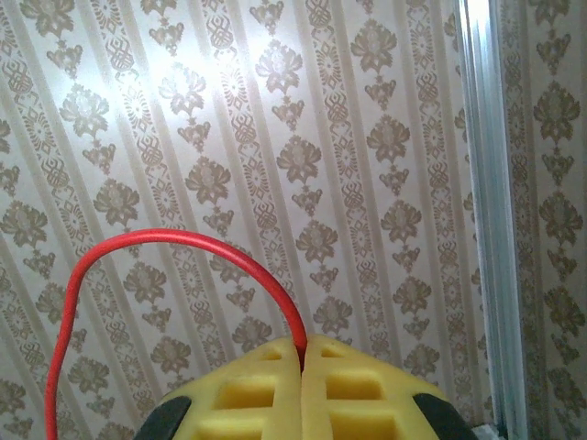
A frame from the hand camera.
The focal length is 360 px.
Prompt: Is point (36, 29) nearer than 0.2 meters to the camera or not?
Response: No.

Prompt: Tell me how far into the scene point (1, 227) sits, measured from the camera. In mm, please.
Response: 528 millimeters.

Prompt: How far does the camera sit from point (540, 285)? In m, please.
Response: 0.512 meters.

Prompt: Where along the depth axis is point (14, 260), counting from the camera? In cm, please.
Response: 54.1 centimeters.

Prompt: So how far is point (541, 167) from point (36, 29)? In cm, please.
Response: 68.9 centimeters.

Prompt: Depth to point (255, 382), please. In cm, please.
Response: 7.1 centimeters.

